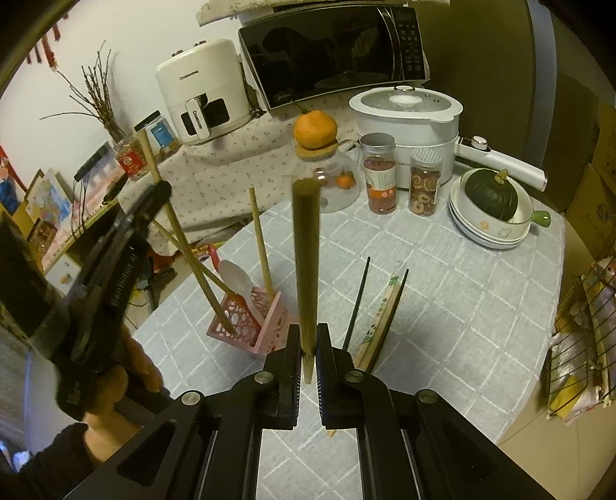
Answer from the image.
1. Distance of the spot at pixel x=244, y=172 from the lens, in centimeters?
Around 63.7 centimeters
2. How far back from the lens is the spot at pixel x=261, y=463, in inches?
Around 9.4 inches
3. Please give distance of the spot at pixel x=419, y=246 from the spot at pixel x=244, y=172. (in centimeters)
Around 52.4 centimeters
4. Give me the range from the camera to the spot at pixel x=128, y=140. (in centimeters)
Around 47.3 centimeters
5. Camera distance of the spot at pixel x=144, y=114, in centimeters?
Around 58.3 centimeters
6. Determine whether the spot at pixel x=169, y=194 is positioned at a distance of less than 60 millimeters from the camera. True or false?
False
